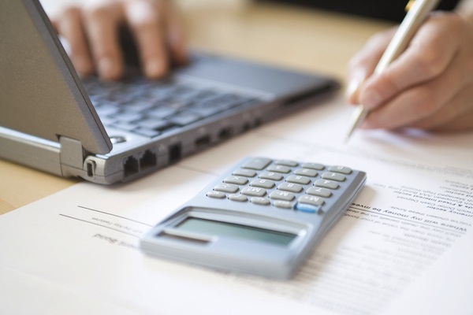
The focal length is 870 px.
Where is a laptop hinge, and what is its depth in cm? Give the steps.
Position in the image: (71, 153)
Endpoints: (68, 138), (73, 168)
Span in the image = √((73 − 68)² + (168 − 138)²) = 30 px
Real span ≈ 1.7 cm
Depth = focal length × real span ÷ span in the image = 870 × 1.7 ÷ 30 = 49.3 cm
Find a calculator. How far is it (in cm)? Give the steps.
Position in the image: (258, 216)
Endpoints: (144, 251), (363, 183)
Span in the image = √((363 − 144)² + (251 − 183)²) = 229 px
Real span ≈ 11.8 cm
Depth = focal length × real span ÷ span in the image = 870 × 11.8 ÷ 229 = 44.8 cm
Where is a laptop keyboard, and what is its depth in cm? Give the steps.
Position in the image: (157, 104)
Endpoints: (92, 102), (256, 101)
Span in the image = √((256 − 92)² + (102 − 101)²) = 164 px
Real span ≈ 11.3 cm
Depth = focal length × real span ÷ span in the image = 870 × 11.3 ÷ 164 = 59.9 cm
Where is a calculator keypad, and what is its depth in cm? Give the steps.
Position in the image: (282, 184)
Endpoints: (206, 194), (348, 179)
Span in the image = √((348 − 206)² + (194 − 179)²) = 143 px
Real span ≈ 7.9 cm
Depth = focal length × real span ÷ span in the image = 870 × 7.9 ÷ 143 = 48.1 cm
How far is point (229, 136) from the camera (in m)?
0.59
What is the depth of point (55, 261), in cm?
42.9
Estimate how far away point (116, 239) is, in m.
0.45
